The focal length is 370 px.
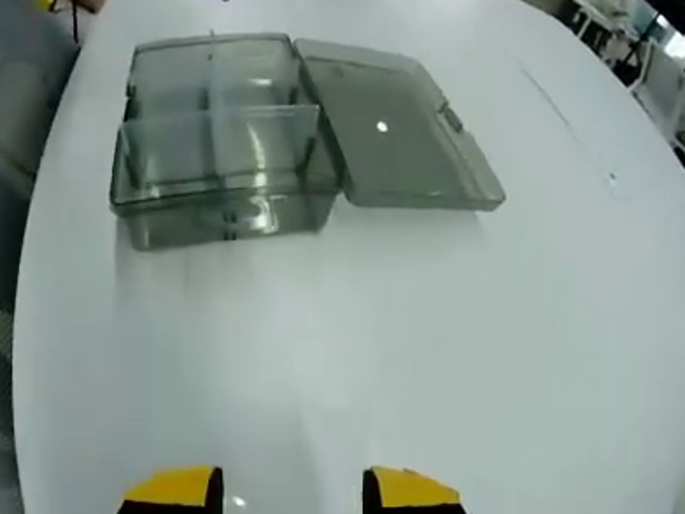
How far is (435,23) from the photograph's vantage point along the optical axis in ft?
1.481

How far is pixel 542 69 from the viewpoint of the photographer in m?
0.494

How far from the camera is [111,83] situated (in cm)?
25.1

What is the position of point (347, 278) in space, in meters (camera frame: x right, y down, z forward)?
(0.003, 0.012, 0.208)

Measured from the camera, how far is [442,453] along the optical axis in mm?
171

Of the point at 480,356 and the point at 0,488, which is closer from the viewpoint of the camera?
the point at 0,488

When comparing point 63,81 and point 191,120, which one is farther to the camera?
point 63,81

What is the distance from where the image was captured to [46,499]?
10.6 cm

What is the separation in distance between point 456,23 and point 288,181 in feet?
1.512

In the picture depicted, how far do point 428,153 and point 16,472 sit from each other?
12.57 inches

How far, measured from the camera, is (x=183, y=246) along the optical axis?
0.192 m

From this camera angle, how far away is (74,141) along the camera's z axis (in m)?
0.212

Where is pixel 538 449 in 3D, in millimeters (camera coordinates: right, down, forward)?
(127, 113, 185)

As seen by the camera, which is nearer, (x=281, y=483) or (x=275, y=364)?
(x=281, y=483)

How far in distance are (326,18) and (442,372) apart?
397 millimetres

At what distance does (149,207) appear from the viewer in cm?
15.0

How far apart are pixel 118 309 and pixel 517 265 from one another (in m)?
0.258

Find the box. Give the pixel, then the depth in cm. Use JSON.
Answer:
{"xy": [223, 158], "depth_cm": 21.0}
